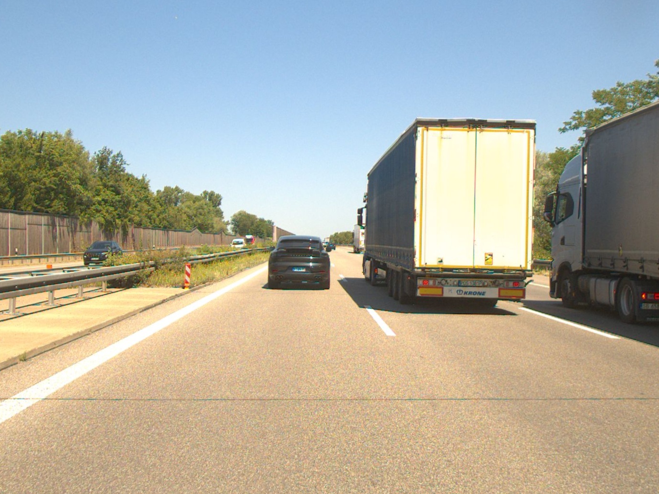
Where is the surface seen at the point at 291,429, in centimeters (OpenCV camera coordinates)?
(-31, 140, 628)

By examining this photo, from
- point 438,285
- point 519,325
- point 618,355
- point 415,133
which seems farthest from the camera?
point 415,133

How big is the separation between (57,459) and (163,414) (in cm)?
148

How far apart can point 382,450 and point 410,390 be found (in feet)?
6.89

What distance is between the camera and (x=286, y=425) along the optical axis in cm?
634

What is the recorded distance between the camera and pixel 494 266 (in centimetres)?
1540

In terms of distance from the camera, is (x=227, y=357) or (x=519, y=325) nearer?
(x=227, y=357)

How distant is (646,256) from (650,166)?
5.36 feet

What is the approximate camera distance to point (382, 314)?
15.9m

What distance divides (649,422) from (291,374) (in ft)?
12.4

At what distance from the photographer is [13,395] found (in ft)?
24.3

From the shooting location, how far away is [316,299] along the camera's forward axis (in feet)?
65.7

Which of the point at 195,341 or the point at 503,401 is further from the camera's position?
the point at 195,341

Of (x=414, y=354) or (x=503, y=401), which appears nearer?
(x=503, y=401)

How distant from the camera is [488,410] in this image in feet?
23.2

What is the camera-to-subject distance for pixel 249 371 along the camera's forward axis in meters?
8.92

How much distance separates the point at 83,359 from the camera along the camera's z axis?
9633mm

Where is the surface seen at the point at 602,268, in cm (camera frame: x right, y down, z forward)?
(611, 45, 1746)

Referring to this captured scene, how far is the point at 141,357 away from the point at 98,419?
3.28 m

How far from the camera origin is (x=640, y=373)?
30.0ft

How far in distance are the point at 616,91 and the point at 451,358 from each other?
36168 millimetres

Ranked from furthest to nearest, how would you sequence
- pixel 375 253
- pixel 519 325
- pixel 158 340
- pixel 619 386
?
pixel 375 253
pixel 519 325
pixel 158 340
pixel 619 386

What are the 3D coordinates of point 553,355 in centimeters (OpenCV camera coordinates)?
(301, 139, 1048)
